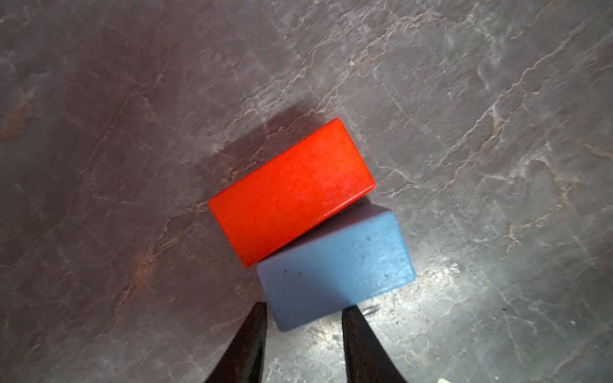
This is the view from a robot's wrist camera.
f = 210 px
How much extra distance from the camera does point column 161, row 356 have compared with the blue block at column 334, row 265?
About 3.2 cm.
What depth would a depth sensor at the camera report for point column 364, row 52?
About 10.8 cm.
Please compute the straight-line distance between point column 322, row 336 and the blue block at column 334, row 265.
Somewhere around 5.4 cm.
